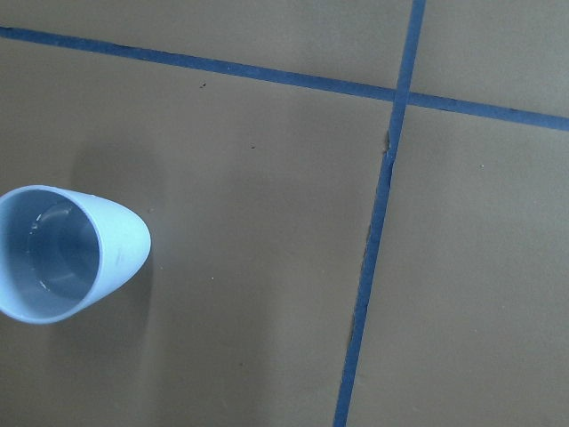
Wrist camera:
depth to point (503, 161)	0.324 m.
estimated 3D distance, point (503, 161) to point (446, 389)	0.186 m.
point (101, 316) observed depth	0.341 m.
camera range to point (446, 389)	0.327 m.
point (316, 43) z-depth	0.331 m.
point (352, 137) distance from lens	0.330 m.
